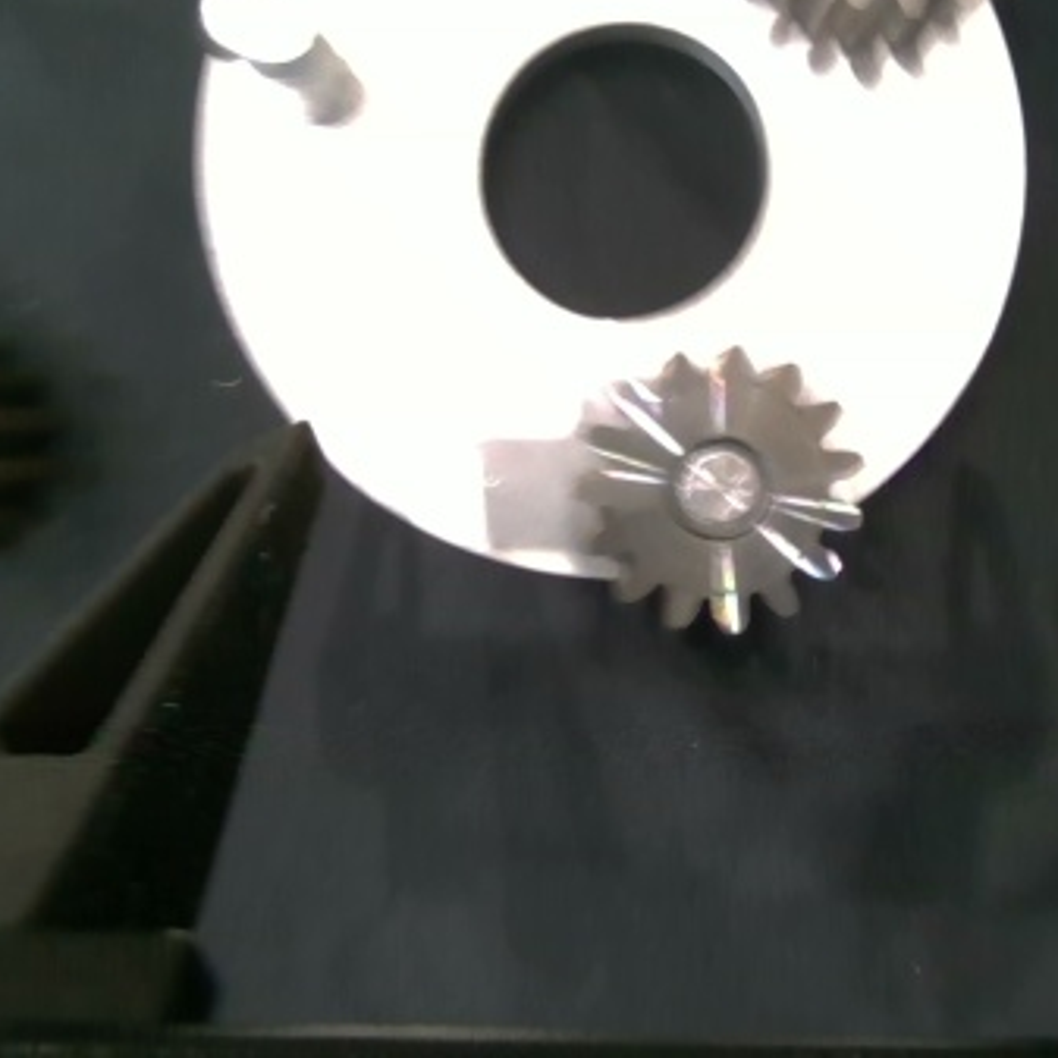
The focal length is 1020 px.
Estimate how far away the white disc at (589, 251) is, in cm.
17.3
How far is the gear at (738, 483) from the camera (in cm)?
13.6
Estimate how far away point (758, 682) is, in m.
0.186
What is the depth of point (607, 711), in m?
0.185
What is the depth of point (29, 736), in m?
0.079
